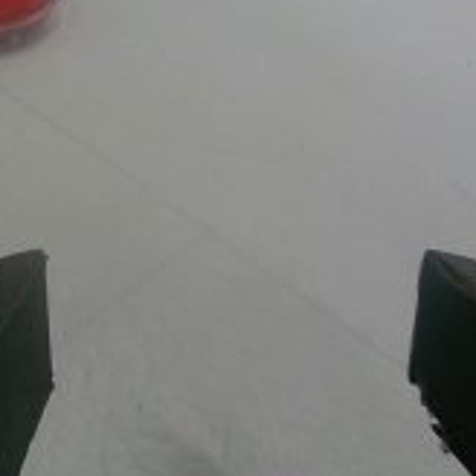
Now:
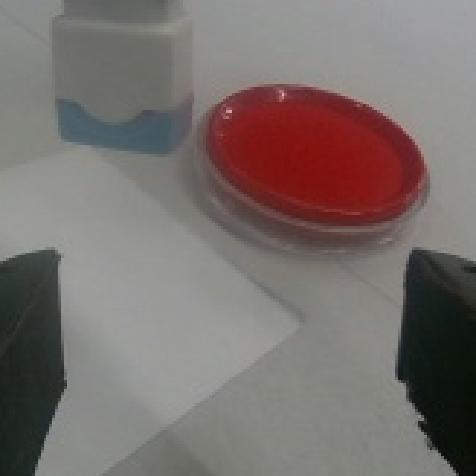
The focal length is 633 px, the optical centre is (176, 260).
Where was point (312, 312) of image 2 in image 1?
out of view
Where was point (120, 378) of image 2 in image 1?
out of view
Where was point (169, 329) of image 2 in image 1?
out of view
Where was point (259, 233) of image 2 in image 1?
out of view
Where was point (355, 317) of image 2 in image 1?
out of view
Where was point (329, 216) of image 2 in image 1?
out of view
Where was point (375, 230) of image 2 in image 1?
out of view
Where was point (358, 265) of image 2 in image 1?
out of view
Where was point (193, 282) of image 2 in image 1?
out of view
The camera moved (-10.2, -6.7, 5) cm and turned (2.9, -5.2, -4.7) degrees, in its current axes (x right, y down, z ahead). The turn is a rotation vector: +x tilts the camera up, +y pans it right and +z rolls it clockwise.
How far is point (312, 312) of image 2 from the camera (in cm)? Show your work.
In image 1: out of view, so can't triangulate
Depth ≈ 17.9 cm
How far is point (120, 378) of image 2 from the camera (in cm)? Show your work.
In image 1: out of view, so can't triangulate
Depth ≈ 15.6 cm
